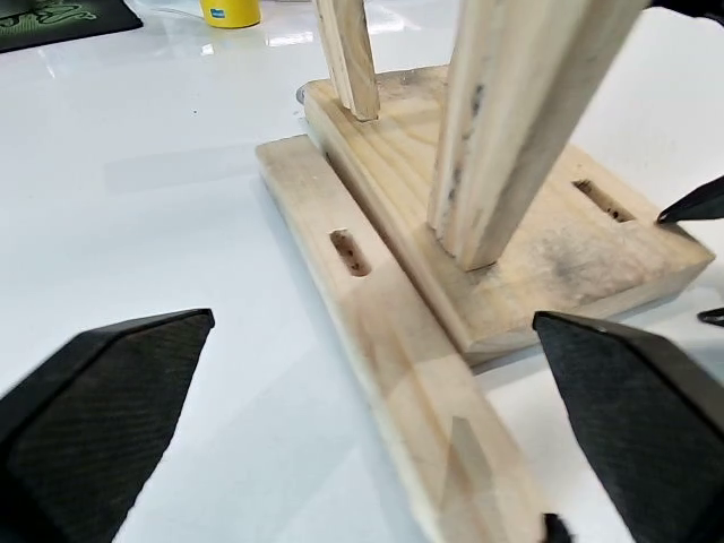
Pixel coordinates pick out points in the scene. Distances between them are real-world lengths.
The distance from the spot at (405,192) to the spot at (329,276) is 0.065 meters.
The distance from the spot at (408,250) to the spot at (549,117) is 0.078 meters.
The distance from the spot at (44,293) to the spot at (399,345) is 0.175 meters.
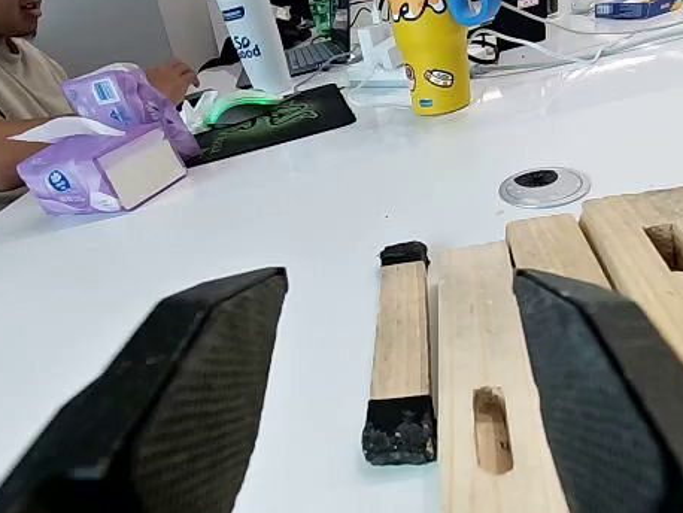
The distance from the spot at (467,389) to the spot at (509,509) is 0.045 meters.
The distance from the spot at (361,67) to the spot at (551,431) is 0.777 meters.
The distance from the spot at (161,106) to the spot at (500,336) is 0.545 meters.
